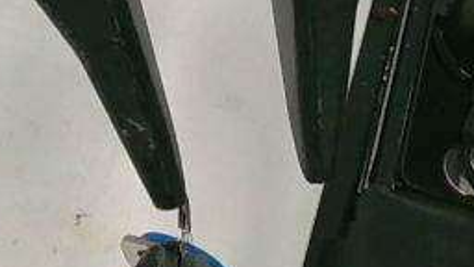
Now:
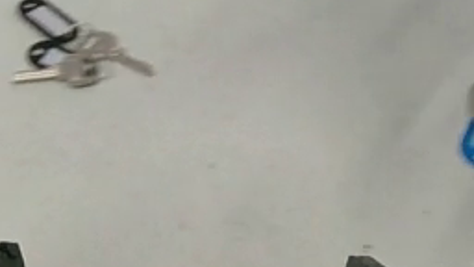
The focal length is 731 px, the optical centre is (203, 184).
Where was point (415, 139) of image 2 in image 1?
hidden
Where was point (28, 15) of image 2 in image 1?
out of view
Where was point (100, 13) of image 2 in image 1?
out of view
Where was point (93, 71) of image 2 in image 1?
out of view
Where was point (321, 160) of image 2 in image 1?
out of view
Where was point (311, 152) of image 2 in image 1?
out of view
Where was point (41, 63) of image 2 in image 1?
out of view
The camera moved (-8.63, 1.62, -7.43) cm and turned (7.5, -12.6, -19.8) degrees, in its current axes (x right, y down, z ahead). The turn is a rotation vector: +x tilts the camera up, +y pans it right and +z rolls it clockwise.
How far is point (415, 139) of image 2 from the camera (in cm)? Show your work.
In image 1: hidden, so can't triangulate
Depth ≈ 45.8 cm
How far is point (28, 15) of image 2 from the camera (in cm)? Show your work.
In image 1: out of view, so can't triangulate
Depth ≈ 47.9 cm
